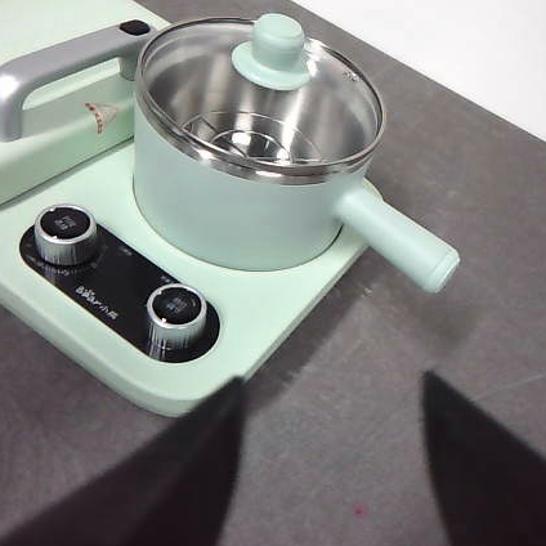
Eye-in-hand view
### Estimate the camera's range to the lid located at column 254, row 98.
Somewhere near 0.383 m.

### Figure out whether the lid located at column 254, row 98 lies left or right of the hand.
For the lid located at column 254, row 98, it's left.

